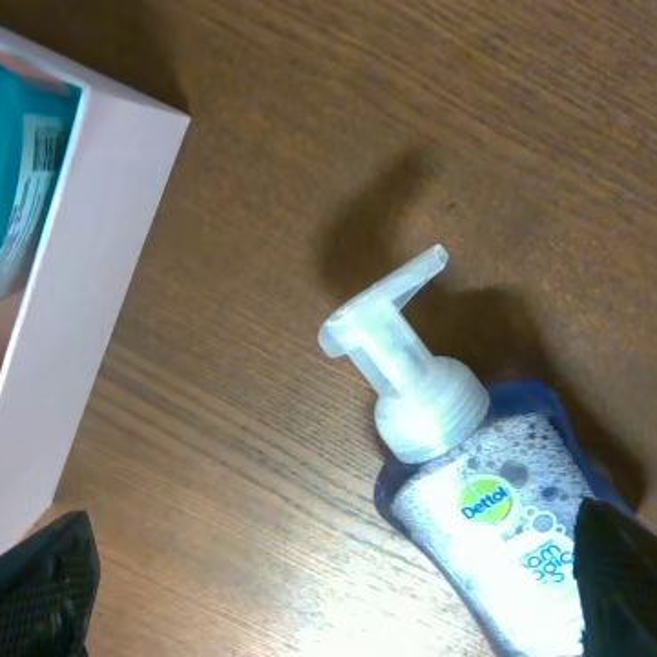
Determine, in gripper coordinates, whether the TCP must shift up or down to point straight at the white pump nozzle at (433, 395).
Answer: down
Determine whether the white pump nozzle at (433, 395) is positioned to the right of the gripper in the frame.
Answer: Yep.
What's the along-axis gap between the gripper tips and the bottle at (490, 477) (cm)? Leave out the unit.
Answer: 9.5
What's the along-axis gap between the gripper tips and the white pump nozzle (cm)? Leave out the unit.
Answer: 11.2
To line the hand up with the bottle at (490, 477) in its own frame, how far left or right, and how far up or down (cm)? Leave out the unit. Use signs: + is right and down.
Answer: (6.2, 6.3)
